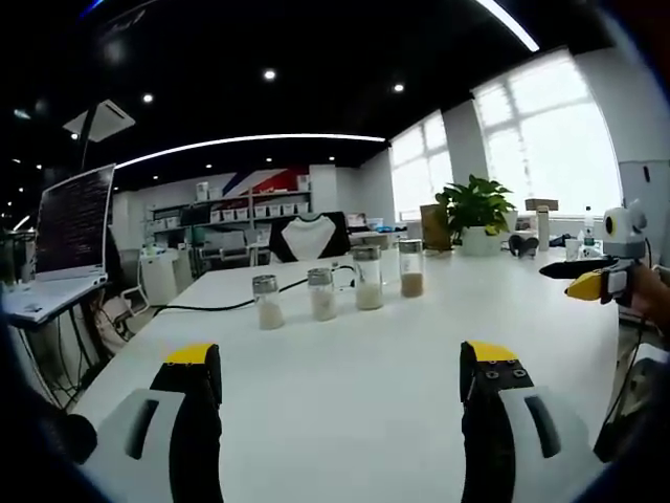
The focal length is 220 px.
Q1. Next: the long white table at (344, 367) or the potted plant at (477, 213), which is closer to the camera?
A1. The long white table.

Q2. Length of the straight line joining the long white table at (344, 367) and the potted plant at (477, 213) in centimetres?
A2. Approximately 89.5cm.

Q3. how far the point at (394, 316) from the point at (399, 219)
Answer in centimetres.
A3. Approximately 413.7cm.

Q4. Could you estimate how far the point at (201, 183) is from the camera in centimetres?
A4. Approximately 423.4cm.

